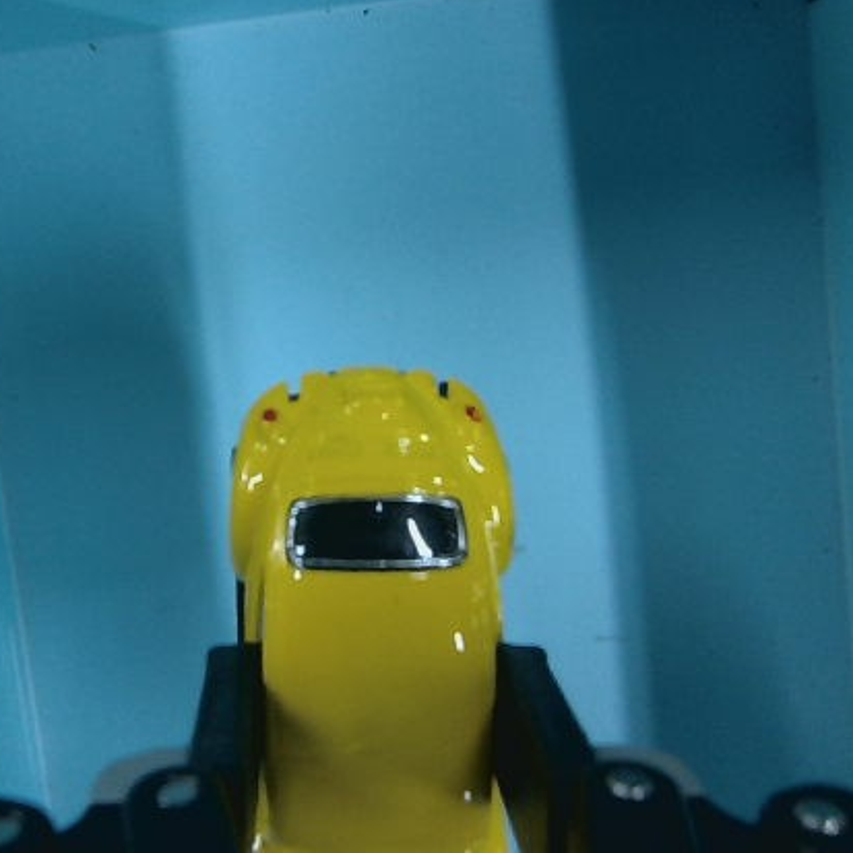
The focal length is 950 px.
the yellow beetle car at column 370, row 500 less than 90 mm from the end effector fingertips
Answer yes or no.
Yes
